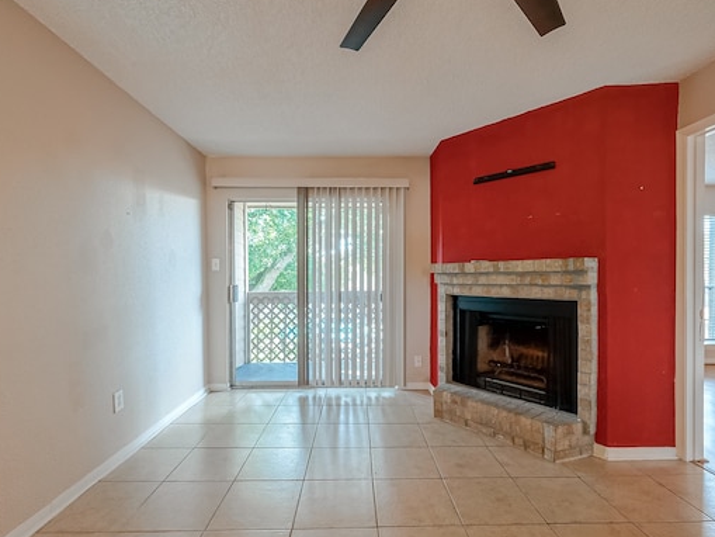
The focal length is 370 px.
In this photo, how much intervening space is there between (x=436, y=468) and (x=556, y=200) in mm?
1877

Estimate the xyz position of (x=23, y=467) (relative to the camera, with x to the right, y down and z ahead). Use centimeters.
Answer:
(-144, 86, 158)

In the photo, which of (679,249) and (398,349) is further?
(398,349)

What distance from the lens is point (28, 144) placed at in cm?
165

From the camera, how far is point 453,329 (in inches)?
121

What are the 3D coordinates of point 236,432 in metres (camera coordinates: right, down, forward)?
(-0.88, 1.20, 2.66)

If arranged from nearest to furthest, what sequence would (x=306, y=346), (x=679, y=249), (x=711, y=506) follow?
(x=711, y=506) → (x=679, y=249) → (x=306, y=346)

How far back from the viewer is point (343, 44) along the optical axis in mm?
1482

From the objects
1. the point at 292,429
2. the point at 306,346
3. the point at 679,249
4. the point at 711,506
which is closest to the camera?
the point at 711,506

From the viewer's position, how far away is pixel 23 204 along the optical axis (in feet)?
5.30

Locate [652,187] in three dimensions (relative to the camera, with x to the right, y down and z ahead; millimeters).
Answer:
(1771, -481, 2205)

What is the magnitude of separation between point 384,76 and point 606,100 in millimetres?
1369

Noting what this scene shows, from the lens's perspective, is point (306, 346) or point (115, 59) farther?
point (306, 346)

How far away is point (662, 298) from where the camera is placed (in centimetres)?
220

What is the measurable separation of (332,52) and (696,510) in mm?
2873

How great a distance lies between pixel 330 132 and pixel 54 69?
5.69 ft

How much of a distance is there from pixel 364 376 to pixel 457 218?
1728 mm

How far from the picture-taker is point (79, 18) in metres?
1.68

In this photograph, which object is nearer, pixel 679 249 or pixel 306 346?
pixel 679 249

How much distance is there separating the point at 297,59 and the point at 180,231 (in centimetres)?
179

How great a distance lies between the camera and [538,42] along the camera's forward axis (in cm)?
182

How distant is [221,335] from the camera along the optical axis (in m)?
3.67

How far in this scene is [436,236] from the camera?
11.4 feet
